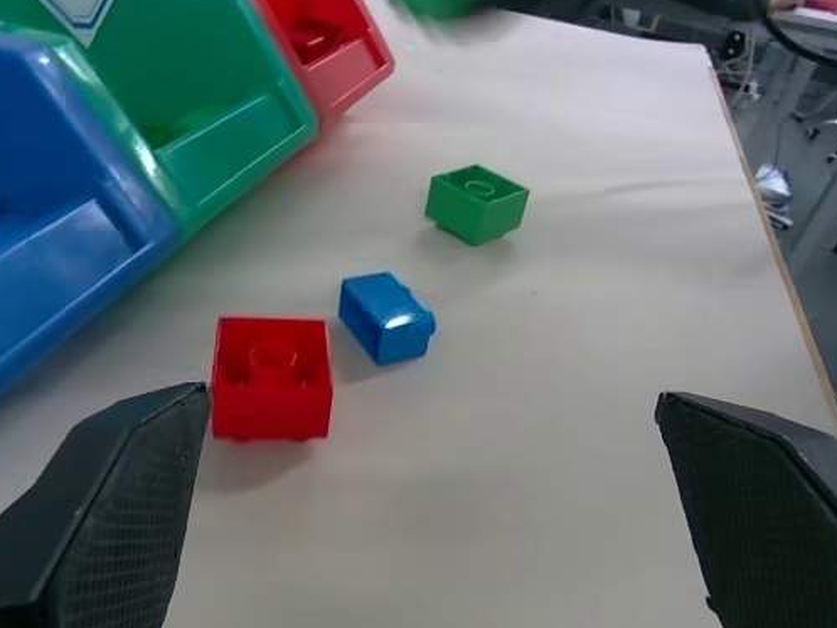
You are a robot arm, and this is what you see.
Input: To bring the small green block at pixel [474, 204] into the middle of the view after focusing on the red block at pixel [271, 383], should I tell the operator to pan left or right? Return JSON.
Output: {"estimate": "right"}
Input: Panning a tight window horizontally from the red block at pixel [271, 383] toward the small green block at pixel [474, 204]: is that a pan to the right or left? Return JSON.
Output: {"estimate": "right"}
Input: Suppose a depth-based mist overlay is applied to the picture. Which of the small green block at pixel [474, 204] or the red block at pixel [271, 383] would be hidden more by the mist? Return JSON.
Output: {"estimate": "the small green block"}
